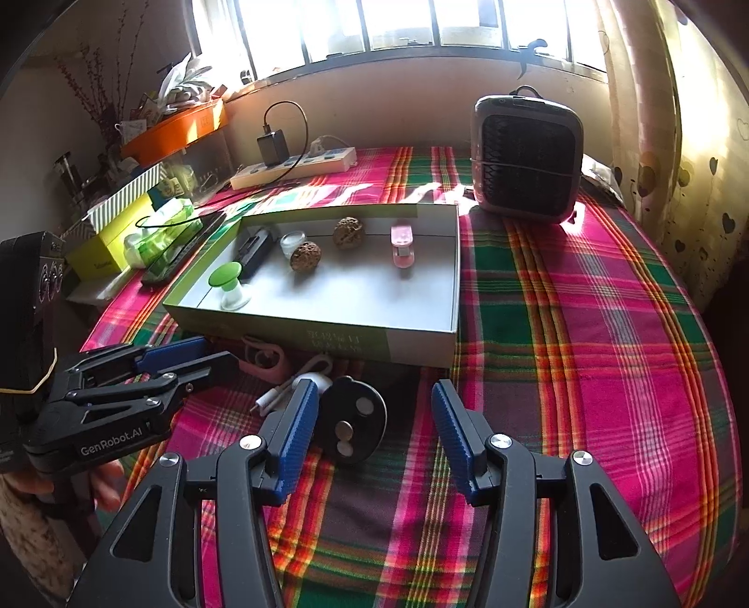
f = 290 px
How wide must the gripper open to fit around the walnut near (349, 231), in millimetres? Something like 27 millimetres.
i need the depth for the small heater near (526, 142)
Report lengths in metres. It's 0.205 metres away.
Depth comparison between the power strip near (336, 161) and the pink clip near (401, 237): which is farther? The more distant is the power strip.
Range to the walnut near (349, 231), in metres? 0.251 metres, roughly.
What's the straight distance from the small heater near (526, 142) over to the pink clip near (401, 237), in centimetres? The distance is about 15.6 centimetres.
